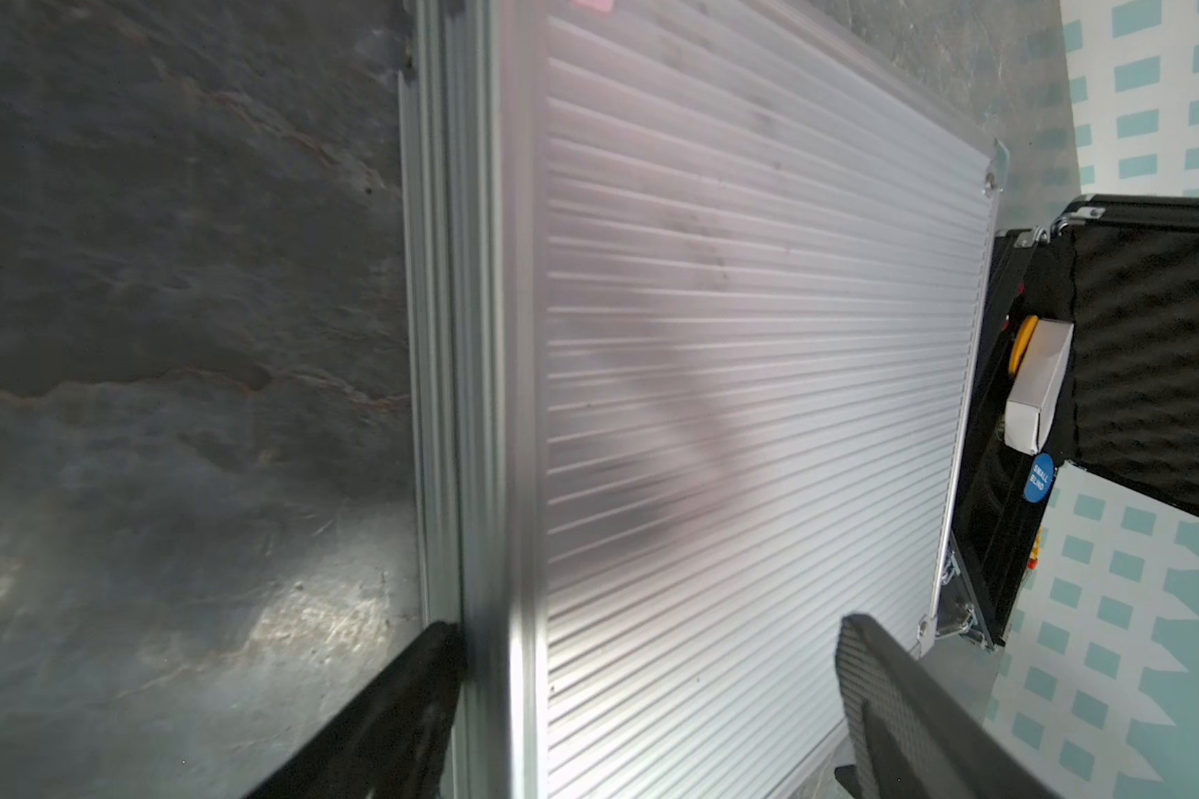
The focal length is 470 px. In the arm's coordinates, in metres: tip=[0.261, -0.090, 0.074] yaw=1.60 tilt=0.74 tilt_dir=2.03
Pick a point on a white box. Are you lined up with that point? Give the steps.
White box: at (1030, 410)
Spot straight below the gripper: (586, 591)
Offset right in the picture ≈ 0.369 m
Offset up in the picture ≈ -0.015 m (measured in the arm's xy plane; from this camera angle, the point appears above the landing spot)
Picture right, in the arm's axes = (cos(yaw), sin(yaw)) = (cos(1.60), sin(1.60)) = (-0.029, 1.000)
Picture up, in the arm's axes = (-sin(yaw), cos(yaw)) = (-1.000, -0.029)
Move = offset right * picture right + offset up * picture up = 0.369 * (-0.029, 1.000) + (-0.015) * (-1.000, -0.029) = (0.004, 0.369) m
Goal = tip + move = (0.261, -0.090) + (0.004, 0.369) = (0.265, 0.279) m
Length of the move = sqrt(0.004^2 + 0.369^2) = 0.369 m
Lined up (within 0.02 m)? 0.369 >= 0.02, so no
